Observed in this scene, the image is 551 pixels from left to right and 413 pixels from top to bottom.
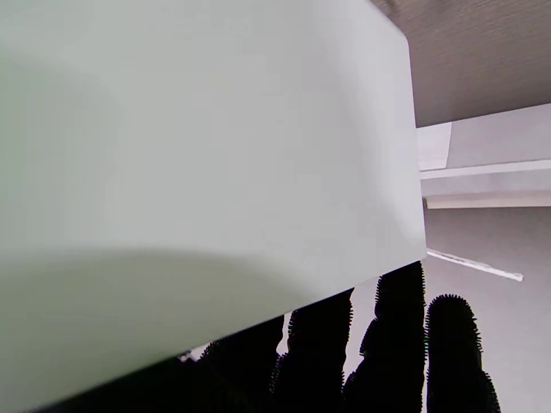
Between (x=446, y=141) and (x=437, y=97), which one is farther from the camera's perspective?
(x=446, y=141)

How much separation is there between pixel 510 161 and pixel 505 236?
76mm

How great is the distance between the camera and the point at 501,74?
0.813ft

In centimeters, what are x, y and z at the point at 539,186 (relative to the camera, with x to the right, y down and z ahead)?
(24.1, -1.8, 27.0)

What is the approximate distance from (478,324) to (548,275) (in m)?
0.07

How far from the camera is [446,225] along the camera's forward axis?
31.9 centimetres

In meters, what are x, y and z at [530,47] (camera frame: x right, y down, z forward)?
(0.179, -0.112, 0.212)

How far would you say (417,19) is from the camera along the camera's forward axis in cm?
20.0

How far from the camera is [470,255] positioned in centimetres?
29.4

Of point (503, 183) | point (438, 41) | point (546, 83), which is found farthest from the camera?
point (503, 183)

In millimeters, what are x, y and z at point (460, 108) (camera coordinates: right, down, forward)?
(190, -101, 315)

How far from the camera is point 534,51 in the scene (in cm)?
21.7

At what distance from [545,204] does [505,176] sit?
0.04 m

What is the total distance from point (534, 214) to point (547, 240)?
1.02 inches

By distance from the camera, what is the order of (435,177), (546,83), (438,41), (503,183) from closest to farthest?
1. (438,41)
2. (546,83)
3. (503,183)
4. (435,177)

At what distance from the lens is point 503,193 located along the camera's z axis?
11.41 inches

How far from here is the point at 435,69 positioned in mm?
253

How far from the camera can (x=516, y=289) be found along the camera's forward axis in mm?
260

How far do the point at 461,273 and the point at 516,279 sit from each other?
4.6 cm

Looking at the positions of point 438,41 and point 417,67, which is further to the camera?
point 417,67

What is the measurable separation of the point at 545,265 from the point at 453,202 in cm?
9.9

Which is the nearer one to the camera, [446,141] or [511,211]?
[511,211]

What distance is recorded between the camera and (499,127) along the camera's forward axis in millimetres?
312
